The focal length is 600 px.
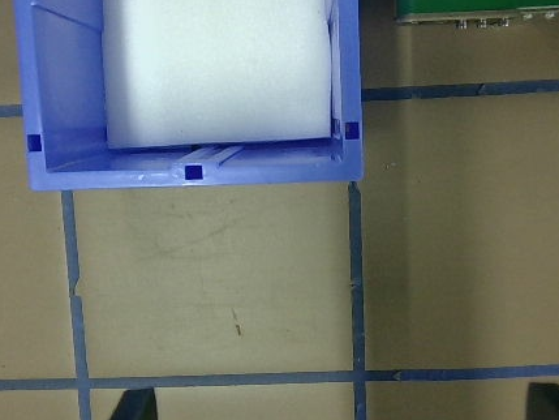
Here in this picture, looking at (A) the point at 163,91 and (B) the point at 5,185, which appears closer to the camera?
(A) the point at 163,91

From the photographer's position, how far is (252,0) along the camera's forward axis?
17.39 inches

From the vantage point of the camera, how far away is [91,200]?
0.51 meters

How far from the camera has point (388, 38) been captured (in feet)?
1.55

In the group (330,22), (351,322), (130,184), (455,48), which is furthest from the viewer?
(351,322)

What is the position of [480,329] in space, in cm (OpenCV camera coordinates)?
(17.0, 10.1, 51.1)

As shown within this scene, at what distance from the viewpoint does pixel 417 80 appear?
477mm

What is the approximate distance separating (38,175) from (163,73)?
132 millimetres

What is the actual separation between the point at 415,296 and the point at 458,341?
2.11 inches

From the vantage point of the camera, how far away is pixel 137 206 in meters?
0.51

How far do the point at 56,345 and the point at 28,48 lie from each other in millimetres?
285

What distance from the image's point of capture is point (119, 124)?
0.46 m

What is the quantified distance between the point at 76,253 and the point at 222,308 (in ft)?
0.44

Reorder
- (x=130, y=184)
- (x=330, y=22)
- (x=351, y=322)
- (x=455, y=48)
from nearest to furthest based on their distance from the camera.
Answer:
(x=130, y=184)
(x=330, y=22)
(x=455, y=48)
(x=351, y=322)

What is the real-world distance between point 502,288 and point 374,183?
0.14 metres

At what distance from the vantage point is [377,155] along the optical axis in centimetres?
49.0

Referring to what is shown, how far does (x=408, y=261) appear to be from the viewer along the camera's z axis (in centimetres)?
50.5

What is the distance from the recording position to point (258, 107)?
45.5 centimetres

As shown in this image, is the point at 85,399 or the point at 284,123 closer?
the point at 284,123

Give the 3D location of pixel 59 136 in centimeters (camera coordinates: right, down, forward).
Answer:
(-14.0, -4.7, 38.4)

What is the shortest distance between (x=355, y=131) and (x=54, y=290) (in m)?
0.32

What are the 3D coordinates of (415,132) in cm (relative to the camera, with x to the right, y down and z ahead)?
(11.0, -6.3, 48.5)

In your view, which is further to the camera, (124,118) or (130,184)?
(124,118)
